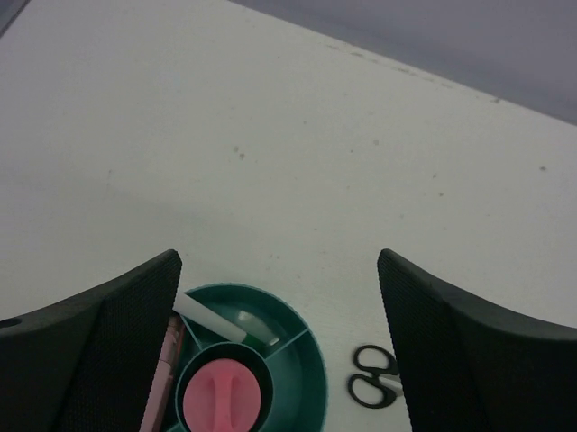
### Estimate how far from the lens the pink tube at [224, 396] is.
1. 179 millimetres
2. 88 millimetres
1

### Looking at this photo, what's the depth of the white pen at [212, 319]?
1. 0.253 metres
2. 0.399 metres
1

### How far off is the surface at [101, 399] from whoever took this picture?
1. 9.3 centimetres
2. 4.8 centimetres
1

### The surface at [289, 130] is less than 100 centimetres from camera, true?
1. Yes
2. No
1

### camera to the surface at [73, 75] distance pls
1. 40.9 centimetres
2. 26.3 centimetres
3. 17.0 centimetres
1

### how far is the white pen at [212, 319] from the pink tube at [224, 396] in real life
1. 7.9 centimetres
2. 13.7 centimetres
1

